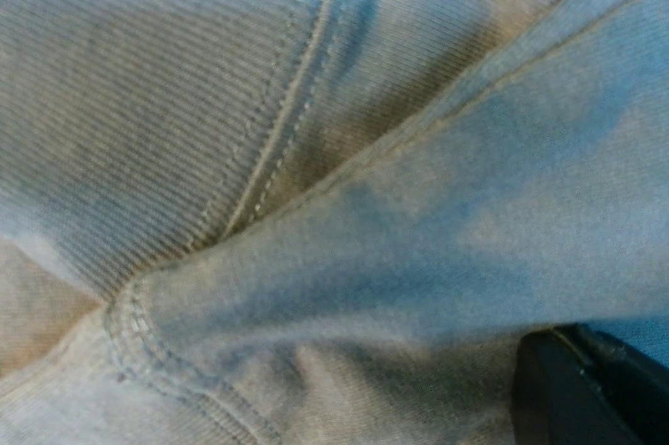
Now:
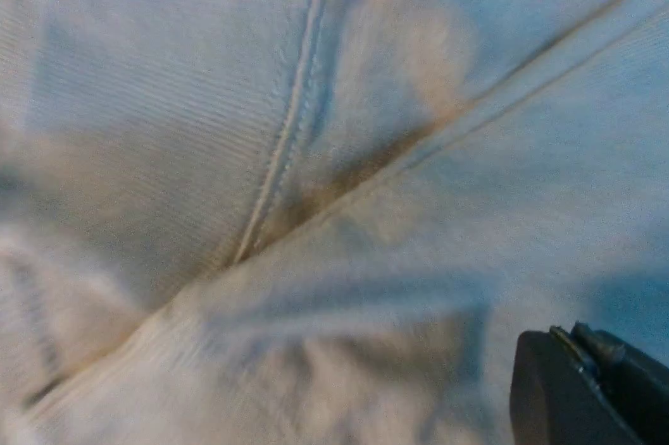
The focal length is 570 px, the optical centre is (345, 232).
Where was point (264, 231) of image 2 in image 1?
[269, 190]
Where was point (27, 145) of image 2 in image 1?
out of view
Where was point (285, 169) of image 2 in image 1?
[304, 108]
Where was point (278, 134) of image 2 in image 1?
[297, 59]
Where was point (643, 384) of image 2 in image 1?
on the gripper
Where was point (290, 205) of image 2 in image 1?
[306, 157]
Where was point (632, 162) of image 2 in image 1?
out of view
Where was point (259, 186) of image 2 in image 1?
[267, 130]
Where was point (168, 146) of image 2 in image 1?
[147, 63]
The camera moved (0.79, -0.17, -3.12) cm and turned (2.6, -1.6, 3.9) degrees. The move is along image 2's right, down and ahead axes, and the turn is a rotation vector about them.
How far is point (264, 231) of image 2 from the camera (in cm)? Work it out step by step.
Same point in image 1: (269, 190)
Lens distortion: small
With the camera's turn undone = (269, 190) rotated by (-2.6, 1.6, -3.9) degrees = (283, 221)
Parallax in x = 283 - 264 = 19 px
Pixels from centre = 283 - 345 = -62 px
Depth = (focal length × move right - pixels from centre × move ahead) / parallax = (570 × 0.79 - (-62) × (-3.12)) / 19 = (450.3 - 193.44) / 19 = 256.86 / 19 = 13.5 cm
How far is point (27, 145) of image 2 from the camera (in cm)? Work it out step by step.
Same point in image 1: out of view, so can't triangulate
Depth ≈ 11.8 cm
